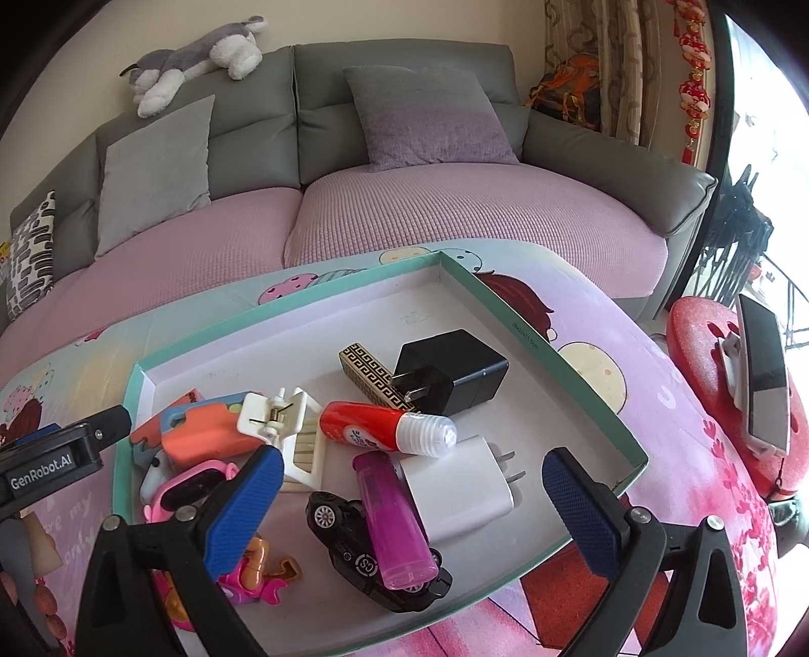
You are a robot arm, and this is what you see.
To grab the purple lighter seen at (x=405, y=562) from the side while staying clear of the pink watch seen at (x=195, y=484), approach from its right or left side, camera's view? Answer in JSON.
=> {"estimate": "right"}
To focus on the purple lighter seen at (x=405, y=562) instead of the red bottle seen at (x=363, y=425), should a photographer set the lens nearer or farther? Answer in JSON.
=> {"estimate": "nearer"}
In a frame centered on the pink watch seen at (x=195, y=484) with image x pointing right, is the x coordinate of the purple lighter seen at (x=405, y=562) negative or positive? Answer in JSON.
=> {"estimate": "positive"}
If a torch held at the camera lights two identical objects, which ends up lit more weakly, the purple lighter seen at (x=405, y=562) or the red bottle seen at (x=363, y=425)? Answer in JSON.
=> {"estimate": "the red bottle"}
